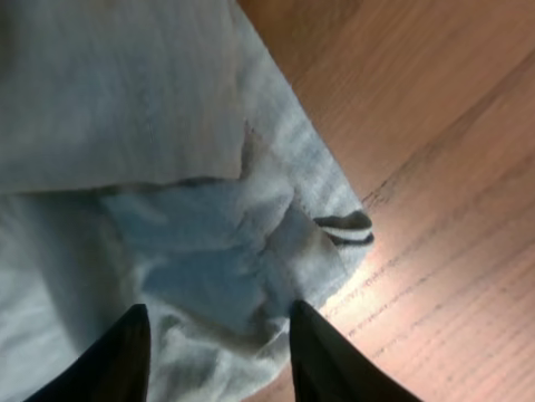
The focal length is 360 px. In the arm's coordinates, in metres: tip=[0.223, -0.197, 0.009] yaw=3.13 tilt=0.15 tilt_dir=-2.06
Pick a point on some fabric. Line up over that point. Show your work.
Fabric: at (212, 246)
Spot straight below the gripper: (213, 293)
Gap right in the picture ≈ 0.000 m
Gap up in the picture ≈ 0.015 m
Picture right, in the arm's axes = (cos(yaw), sin(yaw)) = (cos(3.13), sin(3.13)) = (-1.000, 0.012)
Picture up, in the arm's axes = (-sin(yaw), cos(yaw)) = (-0.012, -1.000)
Move = gap right × picture right + gap up × picture up = 0.000 × (-1.000, 0.012) + 0.015 × (-0.012, -1.000) = (0.000, -0.015) m
Target = tip + move = (0.223, -0.197) + (0.000, -0.015) = (0.223, -0.212) m
Length of the move = √(0.000² + (-0.015)²) = 0.015 m
Lined up to begin with (within 0.02 m)? 0.015 < 0.02, so yes
